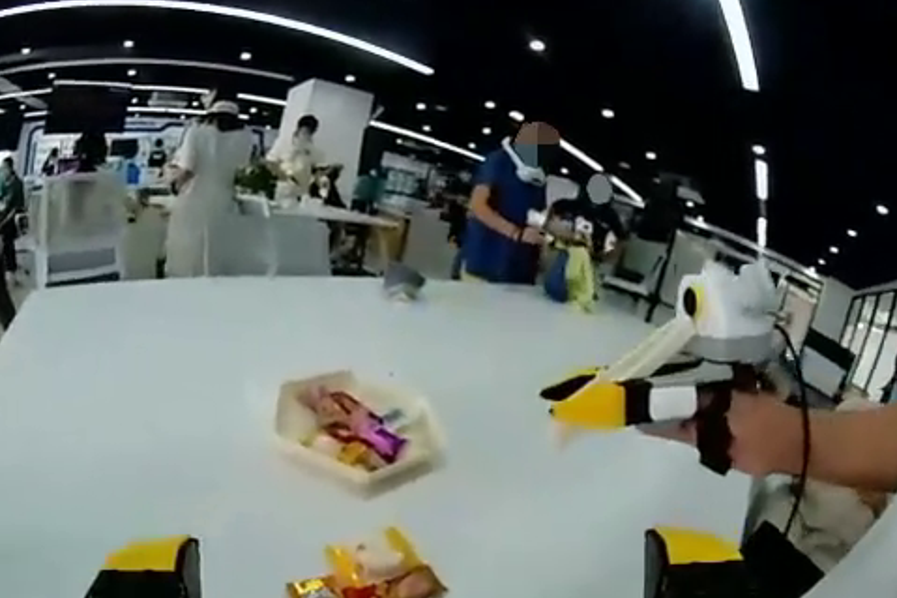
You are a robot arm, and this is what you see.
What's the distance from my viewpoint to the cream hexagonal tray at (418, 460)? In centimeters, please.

46.7

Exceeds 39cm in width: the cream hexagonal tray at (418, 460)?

No

